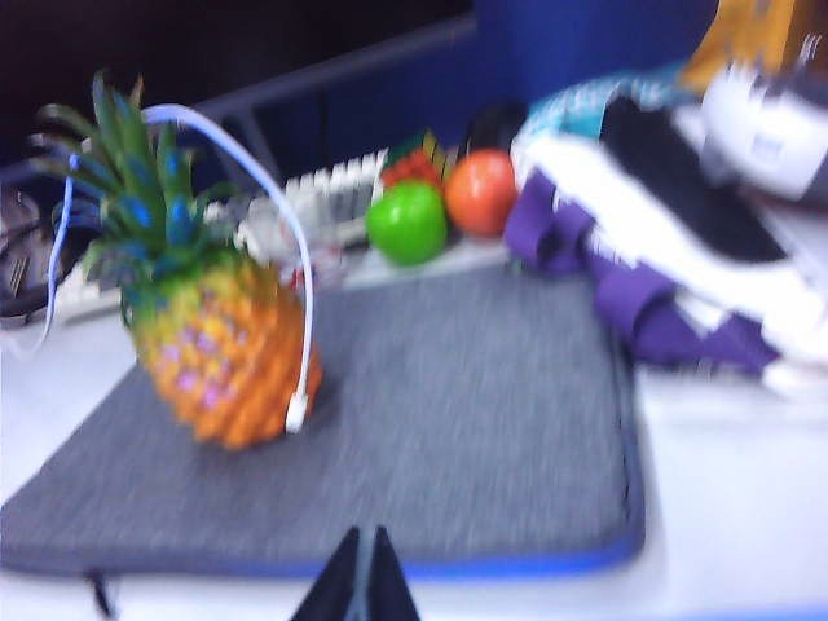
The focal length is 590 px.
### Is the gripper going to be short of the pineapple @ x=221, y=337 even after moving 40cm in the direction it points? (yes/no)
No.

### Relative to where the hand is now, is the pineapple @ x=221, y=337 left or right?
Should be left.

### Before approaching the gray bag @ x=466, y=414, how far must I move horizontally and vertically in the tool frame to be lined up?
Go 3.1cm right and 14.8cm down.

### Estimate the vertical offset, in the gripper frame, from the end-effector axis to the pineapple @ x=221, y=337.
You'd move 11.2cm down.

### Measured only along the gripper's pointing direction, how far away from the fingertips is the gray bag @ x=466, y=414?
19.6cm along the approach axis.

